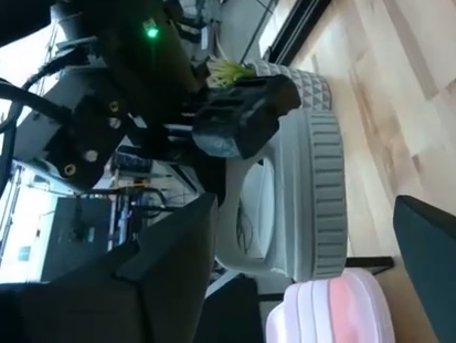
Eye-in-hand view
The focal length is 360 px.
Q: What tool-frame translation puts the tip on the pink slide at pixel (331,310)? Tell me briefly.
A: Should be 0.046 meters to the right, 0.220 meters down and 0.185 meters forward.
